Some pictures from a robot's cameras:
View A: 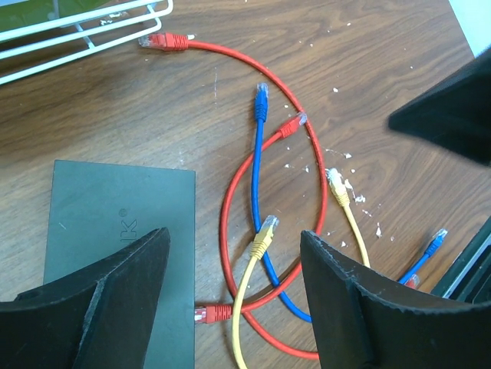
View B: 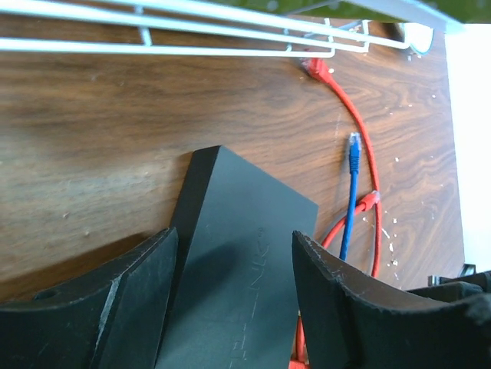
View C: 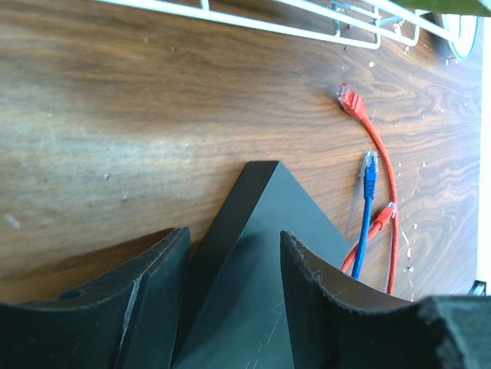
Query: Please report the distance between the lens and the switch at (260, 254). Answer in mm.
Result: 153mm
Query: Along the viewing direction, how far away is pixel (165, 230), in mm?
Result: 146mm
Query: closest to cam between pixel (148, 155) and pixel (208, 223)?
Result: Pixel (148, 155)
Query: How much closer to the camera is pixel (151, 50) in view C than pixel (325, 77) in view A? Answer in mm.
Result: 228mm
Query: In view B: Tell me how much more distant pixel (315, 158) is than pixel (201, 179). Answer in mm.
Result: 107mm
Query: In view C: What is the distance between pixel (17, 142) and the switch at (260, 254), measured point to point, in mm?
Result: 112mm
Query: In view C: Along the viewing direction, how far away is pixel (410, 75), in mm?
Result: 351mm
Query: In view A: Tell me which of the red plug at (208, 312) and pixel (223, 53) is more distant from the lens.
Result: Pixel (223, 53)
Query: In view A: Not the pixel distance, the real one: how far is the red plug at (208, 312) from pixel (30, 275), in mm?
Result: 130mm
